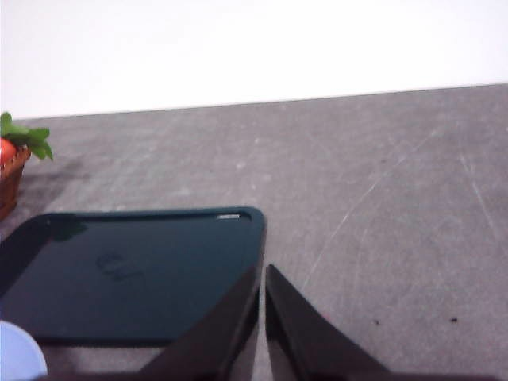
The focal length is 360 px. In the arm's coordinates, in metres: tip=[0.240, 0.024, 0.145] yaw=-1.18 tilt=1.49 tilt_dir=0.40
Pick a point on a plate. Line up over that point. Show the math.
Plate: at (17, 353)
Where the gripper would land: below the picture
Gap right in the picture ≈ -0.186 m
Gap up in the picture ≈ 0.076 m
Picture right, in the arm's axes = (cos(yaw), sin(yaw)) = (cos(-1.18), sin(-1.18)) = (0.381, -0.925)
Picture up, in the arm's axes = (-sin(yaw), cos(yaw)) = (0.925, 0.381)
Move = gap right * picture right + gap up * picture up = -0.186 * (0.381, -0.925) + 0.076 * (0.925, 0.381) = (-0.001, 0.201) m
New position = tip + move = (0.240, 0.024) + (-0.001, 0.201) = (0.239, 0.225) m
Length of the move = sqrt((-0.001)^2 + 0.201^2) = 0.201 m
Lined up to begin with (within 0.02 m)? 0.201 >= 0.02, so no
